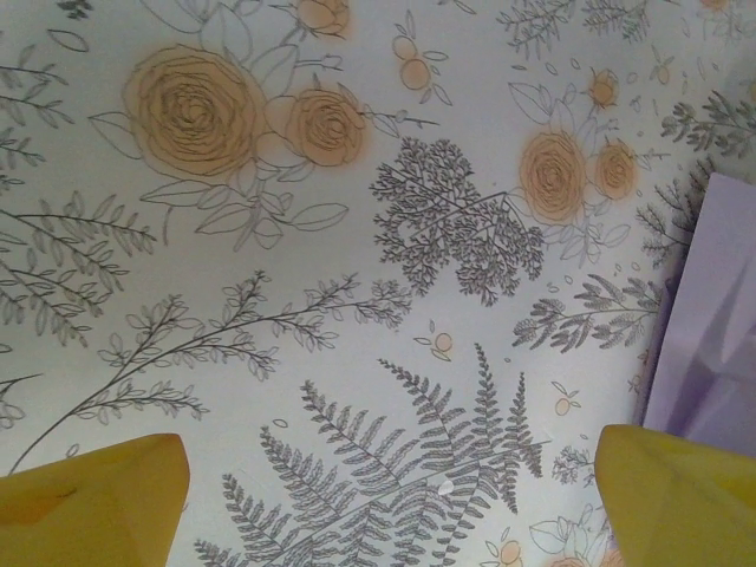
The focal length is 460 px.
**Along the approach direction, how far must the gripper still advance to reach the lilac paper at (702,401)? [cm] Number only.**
12.6

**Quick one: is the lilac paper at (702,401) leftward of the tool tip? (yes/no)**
no

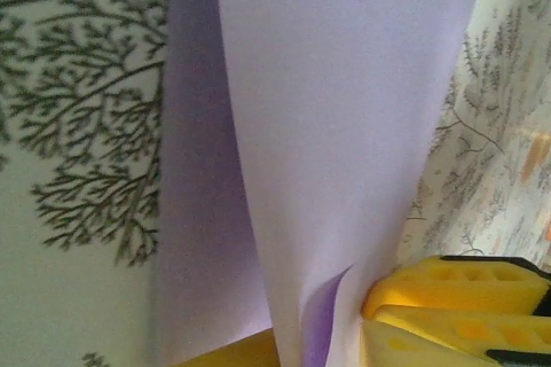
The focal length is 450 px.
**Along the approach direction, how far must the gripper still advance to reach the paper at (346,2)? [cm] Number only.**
2.9

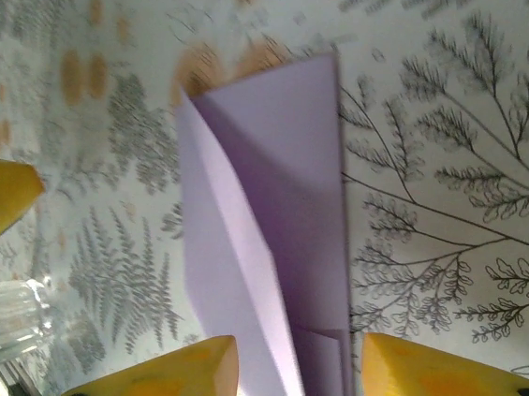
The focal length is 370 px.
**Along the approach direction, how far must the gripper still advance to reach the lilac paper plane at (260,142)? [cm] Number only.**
7.8

